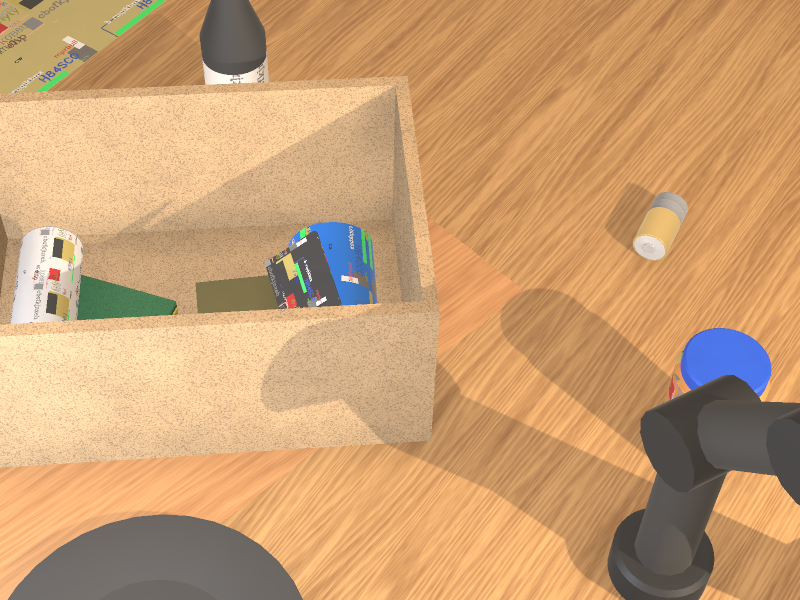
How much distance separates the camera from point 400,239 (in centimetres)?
116.8

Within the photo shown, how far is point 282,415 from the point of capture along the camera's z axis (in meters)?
1.056

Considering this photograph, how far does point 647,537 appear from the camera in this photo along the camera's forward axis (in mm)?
970

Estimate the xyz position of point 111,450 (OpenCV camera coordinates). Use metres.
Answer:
(-0.233, 0.122, 1.073)

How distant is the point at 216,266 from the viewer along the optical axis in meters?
1.215

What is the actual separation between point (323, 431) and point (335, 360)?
0.314 ft

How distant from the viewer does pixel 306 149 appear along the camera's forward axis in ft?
3.861

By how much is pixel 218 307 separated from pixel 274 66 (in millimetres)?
367

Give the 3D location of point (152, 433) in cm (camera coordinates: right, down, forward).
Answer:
(-19.7, 10.6, 106.0)

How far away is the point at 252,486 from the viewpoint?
1072 mm

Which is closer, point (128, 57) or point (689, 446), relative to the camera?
point (689, 446)

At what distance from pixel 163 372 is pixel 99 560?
0.154 m

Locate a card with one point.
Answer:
[303,276]

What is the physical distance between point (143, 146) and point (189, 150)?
40 mm

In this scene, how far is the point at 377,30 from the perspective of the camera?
1438 mm

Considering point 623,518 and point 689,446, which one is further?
point 623,518

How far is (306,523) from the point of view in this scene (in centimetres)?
105.1

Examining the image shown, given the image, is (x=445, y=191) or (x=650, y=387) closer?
(x=650, y=387)
